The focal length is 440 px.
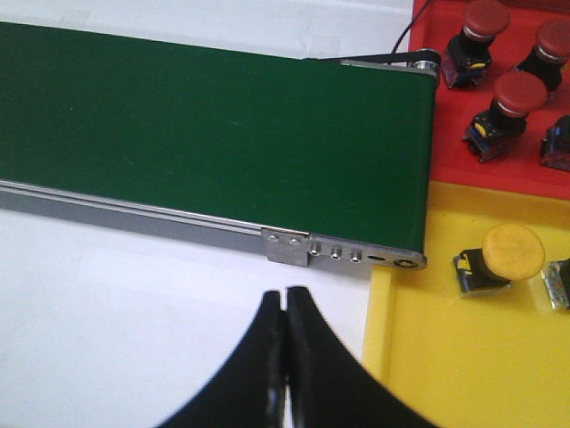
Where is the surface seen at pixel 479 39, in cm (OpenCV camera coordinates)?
(16.5, -13.7, 37.0)

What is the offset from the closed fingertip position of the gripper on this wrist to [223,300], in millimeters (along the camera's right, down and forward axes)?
(-51, 47, 239)

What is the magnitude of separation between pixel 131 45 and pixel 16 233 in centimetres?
19.2

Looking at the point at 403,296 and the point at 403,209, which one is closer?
the point at 403,209

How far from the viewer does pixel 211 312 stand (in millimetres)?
352

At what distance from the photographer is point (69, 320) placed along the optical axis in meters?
0.355

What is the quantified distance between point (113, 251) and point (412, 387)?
262 millimetres

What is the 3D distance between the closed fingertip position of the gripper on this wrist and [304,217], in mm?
190

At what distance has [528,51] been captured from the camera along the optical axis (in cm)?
44.2

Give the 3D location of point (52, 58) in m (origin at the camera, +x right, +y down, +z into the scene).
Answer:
(-0.192, -0.122, 0.372)

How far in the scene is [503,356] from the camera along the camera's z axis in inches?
12.85

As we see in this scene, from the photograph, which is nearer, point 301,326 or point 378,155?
point 301,326

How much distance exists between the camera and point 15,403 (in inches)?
13.04

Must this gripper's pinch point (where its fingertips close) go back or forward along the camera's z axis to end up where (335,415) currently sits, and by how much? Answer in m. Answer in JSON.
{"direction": "back", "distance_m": 0.054}

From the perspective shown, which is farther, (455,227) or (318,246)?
(455,227)

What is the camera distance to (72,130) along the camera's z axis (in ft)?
1.121

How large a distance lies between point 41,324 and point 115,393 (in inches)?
3.36

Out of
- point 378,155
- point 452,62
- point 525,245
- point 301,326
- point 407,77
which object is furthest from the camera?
point 452,62

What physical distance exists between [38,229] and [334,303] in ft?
0.866

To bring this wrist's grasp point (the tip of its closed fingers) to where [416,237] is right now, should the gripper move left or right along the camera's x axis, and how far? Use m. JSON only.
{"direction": "right", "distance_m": 0.088}

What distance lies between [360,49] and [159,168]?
251 millimetres

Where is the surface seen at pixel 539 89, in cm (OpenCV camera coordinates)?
(19.1, -8.5, 32.8)

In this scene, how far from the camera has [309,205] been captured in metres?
0.309

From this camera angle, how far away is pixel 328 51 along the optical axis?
455mm

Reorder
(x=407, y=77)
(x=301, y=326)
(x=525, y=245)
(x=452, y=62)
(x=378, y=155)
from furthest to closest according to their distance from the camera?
(x=452, y=62) → (x=407, y=77) → (x=378, y=155) → (x=525, y=245) → (x=301, y=326)

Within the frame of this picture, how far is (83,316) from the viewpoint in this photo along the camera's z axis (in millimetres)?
355

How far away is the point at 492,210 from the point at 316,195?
0.520ft
